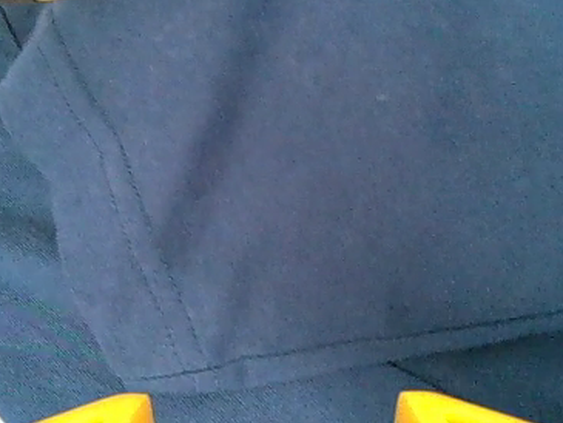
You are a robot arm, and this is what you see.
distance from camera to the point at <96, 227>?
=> 17.0 centimeters
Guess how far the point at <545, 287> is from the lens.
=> 14.0 centimeters
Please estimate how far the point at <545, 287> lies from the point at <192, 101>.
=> 10.1 centimeters
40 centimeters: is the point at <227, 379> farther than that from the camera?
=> no
